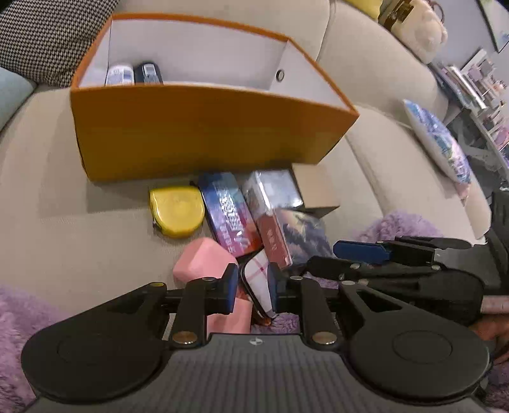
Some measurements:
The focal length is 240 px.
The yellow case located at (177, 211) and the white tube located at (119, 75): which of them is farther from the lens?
The white tube.

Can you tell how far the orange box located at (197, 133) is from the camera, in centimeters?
20.1 centimeters.

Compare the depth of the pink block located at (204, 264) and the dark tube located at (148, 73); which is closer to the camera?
The pink block.

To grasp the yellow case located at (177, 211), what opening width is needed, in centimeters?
5.2 centimeters.

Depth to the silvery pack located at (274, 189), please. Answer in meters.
0.235 meters.

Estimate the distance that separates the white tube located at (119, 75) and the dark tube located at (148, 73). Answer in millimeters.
44 millimeters.

